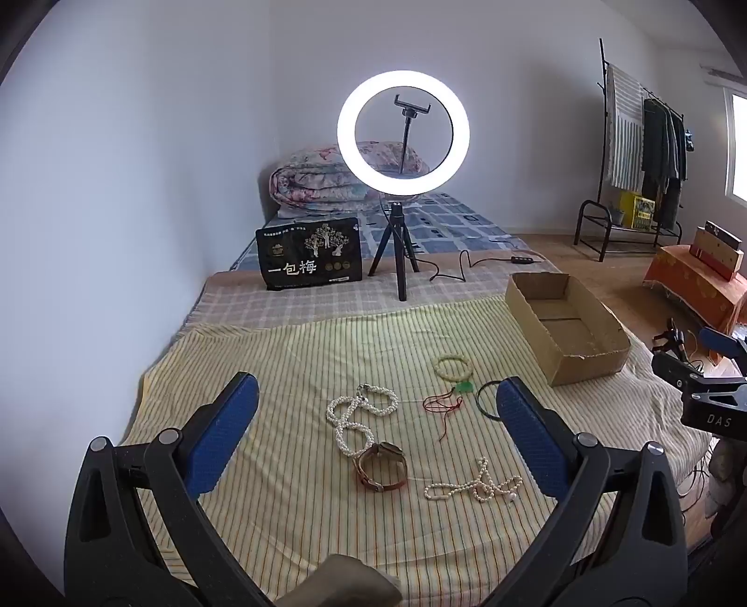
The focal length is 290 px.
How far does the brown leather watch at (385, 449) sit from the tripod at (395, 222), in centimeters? 44.9 centimeters.
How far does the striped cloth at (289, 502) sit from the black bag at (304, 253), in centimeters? 50.6 centimeters.
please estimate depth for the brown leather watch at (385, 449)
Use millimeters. 290 millimeters.
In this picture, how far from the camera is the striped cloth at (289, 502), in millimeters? 241 millimeters.
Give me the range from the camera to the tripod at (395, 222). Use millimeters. 596 millimeters.
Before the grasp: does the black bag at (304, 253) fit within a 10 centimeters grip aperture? No.
